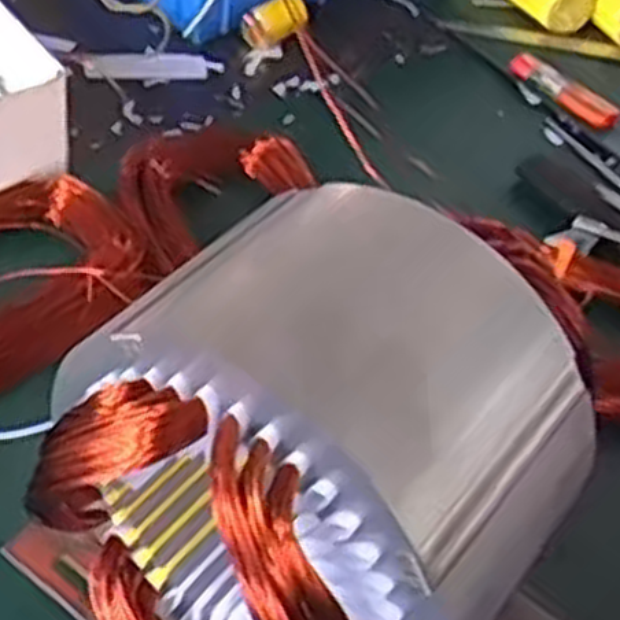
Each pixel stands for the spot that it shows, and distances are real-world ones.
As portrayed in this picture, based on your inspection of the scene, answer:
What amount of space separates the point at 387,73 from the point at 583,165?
0.567 ft

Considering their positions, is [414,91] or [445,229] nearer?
[445,229]

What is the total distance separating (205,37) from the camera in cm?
82.8

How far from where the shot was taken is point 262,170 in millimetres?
692

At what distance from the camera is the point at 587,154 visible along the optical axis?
30.89 inches

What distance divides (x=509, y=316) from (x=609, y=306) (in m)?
0.325

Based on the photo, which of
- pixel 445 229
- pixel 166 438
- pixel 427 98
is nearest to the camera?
pixel 166 438

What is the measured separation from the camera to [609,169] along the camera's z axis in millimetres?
772

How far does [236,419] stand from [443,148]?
1.541ft

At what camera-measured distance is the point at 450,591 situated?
0.316 meters

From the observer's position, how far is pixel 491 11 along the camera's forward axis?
920 mm

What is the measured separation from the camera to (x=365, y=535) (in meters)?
0.310

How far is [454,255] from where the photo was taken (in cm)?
35.9

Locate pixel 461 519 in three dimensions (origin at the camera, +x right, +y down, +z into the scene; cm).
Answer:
(4.2, 5.9, 31.9)

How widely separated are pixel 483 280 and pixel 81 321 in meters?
0.273

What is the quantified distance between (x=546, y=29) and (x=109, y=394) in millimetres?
671

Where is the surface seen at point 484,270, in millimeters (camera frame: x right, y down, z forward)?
(56, -13, 360)

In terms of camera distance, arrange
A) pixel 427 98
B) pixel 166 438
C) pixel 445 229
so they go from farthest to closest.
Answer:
pixel 427 98 → pixel 445 229 → pixel 166 438

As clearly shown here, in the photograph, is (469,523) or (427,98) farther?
(427,98)

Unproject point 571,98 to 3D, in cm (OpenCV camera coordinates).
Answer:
(19.0, -15.6, 81.9)

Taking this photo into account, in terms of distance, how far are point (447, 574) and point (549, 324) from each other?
0.092 m

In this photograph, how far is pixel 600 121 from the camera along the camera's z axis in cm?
80.5
